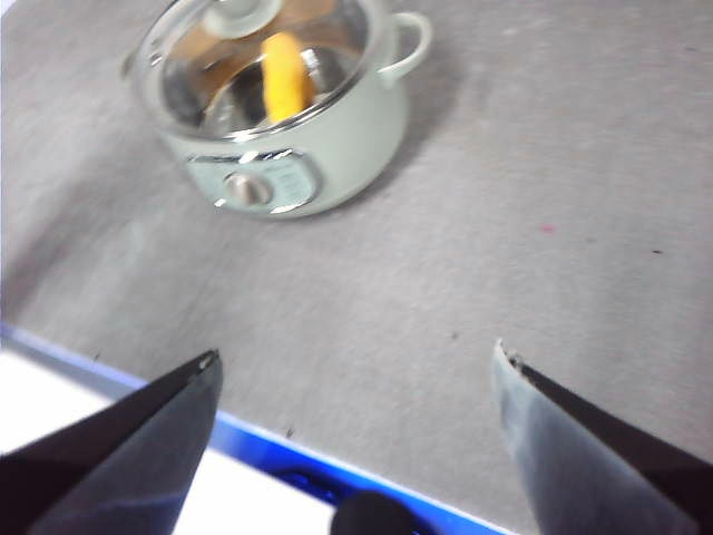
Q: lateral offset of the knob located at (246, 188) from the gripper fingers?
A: 0.103 metres left
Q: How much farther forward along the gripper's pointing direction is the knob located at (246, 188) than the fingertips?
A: 0.319 metres
